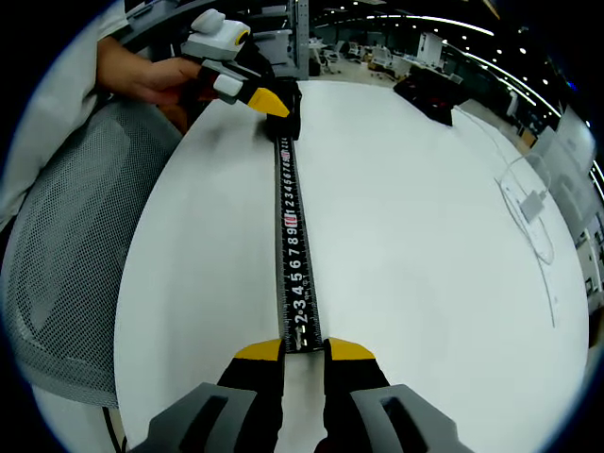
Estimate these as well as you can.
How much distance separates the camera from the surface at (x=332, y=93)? 14.6in
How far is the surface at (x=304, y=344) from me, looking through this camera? 4.3in
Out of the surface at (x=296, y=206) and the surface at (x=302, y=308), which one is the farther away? the surface at (x=296, y=206)
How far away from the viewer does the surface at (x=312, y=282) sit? 5.5in
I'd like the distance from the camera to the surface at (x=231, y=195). 7.8in
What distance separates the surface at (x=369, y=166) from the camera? 8.8in
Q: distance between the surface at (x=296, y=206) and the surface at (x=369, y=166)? 4.5in
